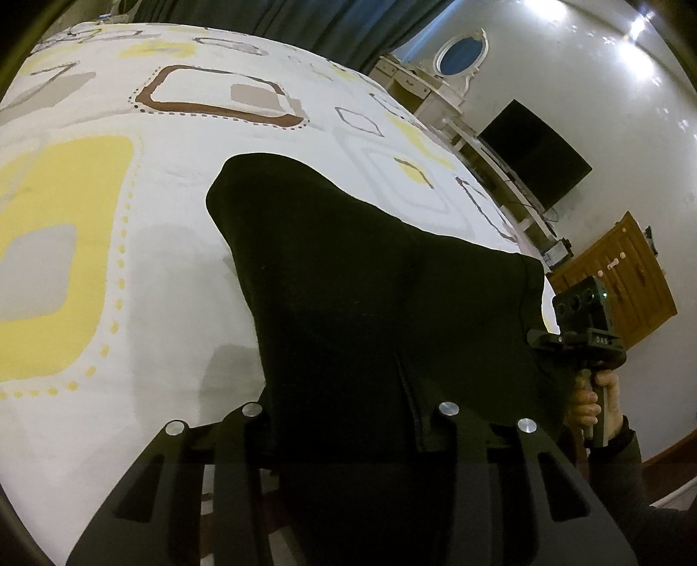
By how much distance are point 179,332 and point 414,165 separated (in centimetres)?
49.4

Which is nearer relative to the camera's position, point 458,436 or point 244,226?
point 458,436

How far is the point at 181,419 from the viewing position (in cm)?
8.6

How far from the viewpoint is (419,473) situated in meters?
0.07

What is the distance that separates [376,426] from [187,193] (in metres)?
0.18

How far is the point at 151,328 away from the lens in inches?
3.90

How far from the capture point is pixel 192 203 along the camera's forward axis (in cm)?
15.0

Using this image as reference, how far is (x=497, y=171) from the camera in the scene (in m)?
1.55

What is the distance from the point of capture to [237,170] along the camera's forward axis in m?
0.12

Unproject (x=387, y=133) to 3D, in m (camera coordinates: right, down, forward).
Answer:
(0.083, -0.359, 0.529)

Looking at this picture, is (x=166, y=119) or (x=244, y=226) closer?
(x=244, y=226)

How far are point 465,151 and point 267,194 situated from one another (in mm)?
2178

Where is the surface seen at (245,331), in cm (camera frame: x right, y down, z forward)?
(-5.3, 2.1, 12.7)

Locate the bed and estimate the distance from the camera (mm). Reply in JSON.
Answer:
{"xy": [130, 261], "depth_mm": 107}

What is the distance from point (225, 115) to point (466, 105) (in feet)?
8.51

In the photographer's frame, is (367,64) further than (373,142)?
Yes

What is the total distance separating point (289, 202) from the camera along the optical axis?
0.12 m

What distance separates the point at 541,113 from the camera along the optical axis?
1.36m
